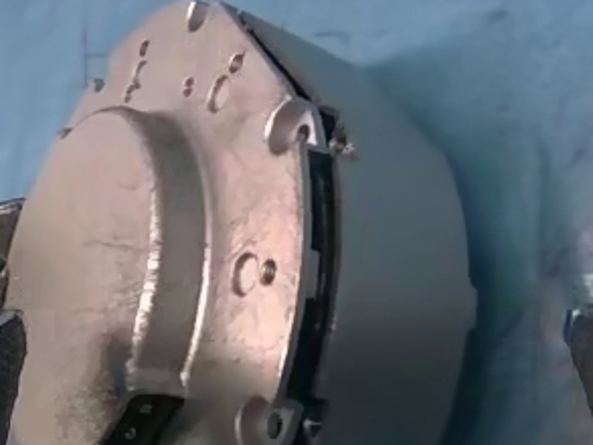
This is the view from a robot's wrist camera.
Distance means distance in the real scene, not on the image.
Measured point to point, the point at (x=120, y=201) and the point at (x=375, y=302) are 4 cm apart.
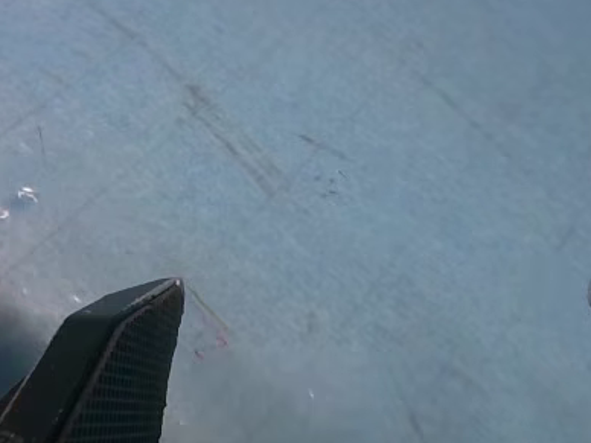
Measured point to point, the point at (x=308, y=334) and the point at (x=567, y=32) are 16 cm apart.
